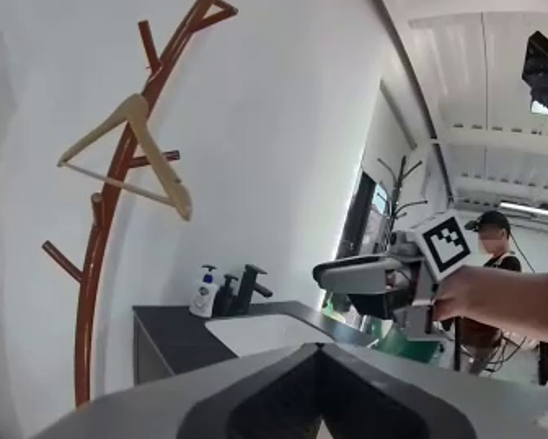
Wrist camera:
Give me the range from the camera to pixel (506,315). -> That's 0.209 m.
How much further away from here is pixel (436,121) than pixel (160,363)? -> Looks like 1.686 m.
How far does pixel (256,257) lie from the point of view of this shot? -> About 1.021 m from the camera.
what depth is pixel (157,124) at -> I'd estimate 0.680 m.
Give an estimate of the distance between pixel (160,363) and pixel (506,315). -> It's about 0.671 m.
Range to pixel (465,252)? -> Maybe 0.234 m.
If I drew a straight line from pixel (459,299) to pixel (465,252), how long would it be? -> Around 0.062 m, point to point.
